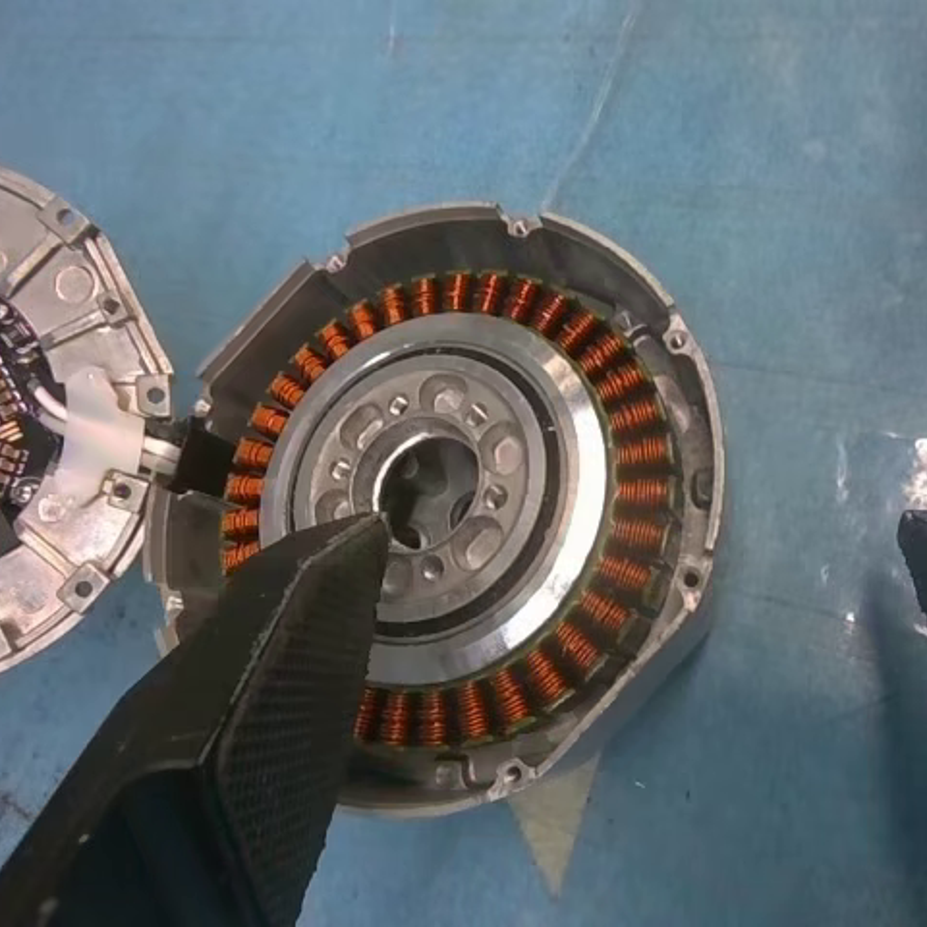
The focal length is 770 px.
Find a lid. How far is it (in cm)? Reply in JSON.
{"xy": [49, 338], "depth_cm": 12.9}
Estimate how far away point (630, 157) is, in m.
0.158
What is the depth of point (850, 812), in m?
0.113
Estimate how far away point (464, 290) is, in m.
0.127
